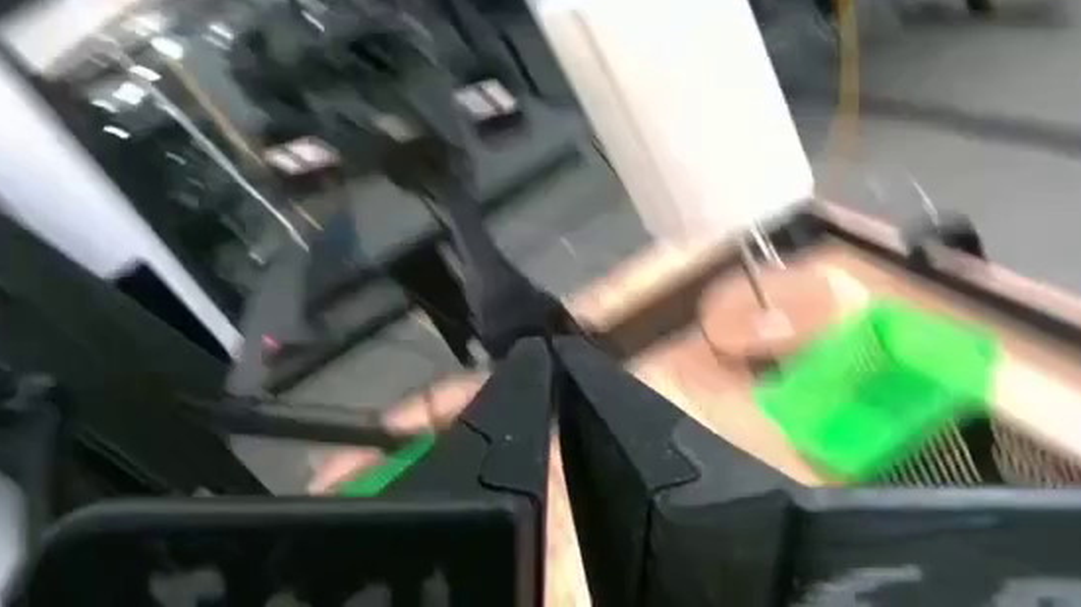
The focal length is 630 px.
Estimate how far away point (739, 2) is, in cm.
49.6
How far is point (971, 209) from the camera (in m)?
1.87
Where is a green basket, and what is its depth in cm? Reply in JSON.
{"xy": [889, 380], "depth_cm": 54.0}
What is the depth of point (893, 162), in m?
2.25
